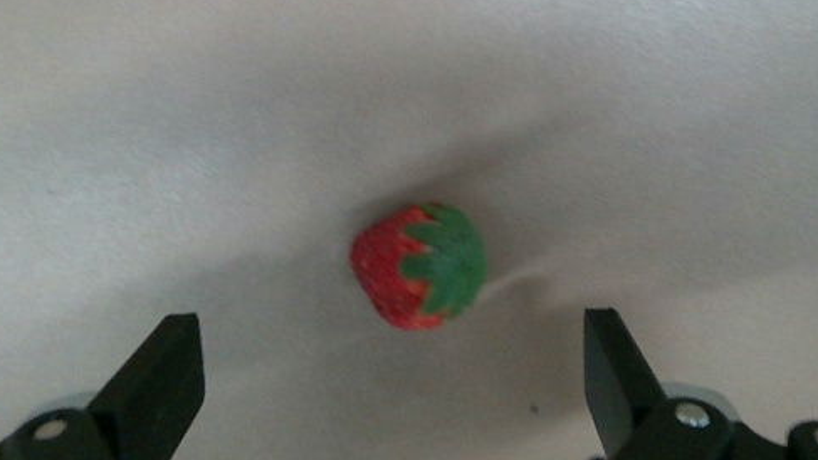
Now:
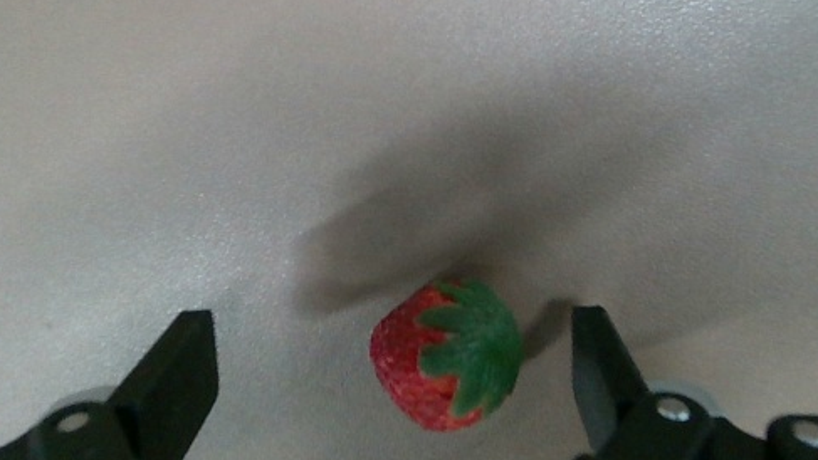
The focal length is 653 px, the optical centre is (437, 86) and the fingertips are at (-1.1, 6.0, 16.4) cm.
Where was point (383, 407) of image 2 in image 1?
[357, 303]
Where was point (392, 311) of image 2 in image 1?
[376, 222]
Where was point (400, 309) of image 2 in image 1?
[385, 221]
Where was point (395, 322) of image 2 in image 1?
[379, 231]
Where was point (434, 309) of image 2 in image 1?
[416, 225]
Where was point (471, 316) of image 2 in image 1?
[448, 234]
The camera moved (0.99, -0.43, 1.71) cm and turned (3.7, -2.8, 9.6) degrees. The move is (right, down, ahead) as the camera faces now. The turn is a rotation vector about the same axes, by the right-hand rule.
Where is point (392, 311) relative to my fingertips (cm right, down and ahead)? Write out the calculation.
Match in image 1: (376, 222)
Lens distortion: small
With the camera's turn undone = (376, 222) rotated by (-3.7, 2.8, -9.6) degrees = (435, 272)
Parallax in x = 435 - 392 = 43 px
Pixels from centre = 435 - 437 = -2 px
Depth = (focal length * move right - pixels from centre * move ahead) / parallax = (653 * 0.99 - (-2) * 1.71) / 43 = (646.47 - (-3.42)) / 43 = 649.89 / 43 = 15.1 cm
Right of the camera = (x - centre x) * depth / focal length = (392 - 437) * 15.1 / 653 = -1.0 cm
Down from the camera = (y - centre y) * depth / focal length = (311 - 86) * 15.1 / 653 = 5.2 cm
Offset = (right, down, depth) - fingertips = (-1.0, 5.2, 15.1) - (-1.1, 6.0, 16.4) = (0.1, -0.8, -1.3) cm
If I closed now, would that point be between the fingertips? yes
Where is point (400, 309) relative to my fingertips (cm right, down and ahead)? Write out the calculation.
Match in image 1: (385, 221)
Lens distortion: small
With the camera's turn undone = (385, 221) rotated by (-3.7, 2.8, -9.6) degrees = (443, 269)
Parallax in x = 443 - 400 = 43 px
Pixels from centre = 443 - 437 = 6 px
Depth = (focal length * move right - pixels from centre * move ahead) / parallax = (653 * 0.99 - 6 * 1.71) / 43 = (646.47 - 10.26) / 43 = 636.21 / 43 = 14.8 cm
Right of the camera = (x - centre x) * depth / focal length = (400 - 437) * 14.8 / 653 = -0.8 cm
Down from the camera = (y - centre y) * depth / focal length = (309 - 86) * 14.8 / 653 = 5.1 cm
Offset = (right, down, depth) - fingertips = (-0.8, 5.1, 14.8) - (-1.1, 6.0, 16.4) = (0.3, -0.9, -1.6) cm
If I closed now, would that point be between the fingertips? maybe
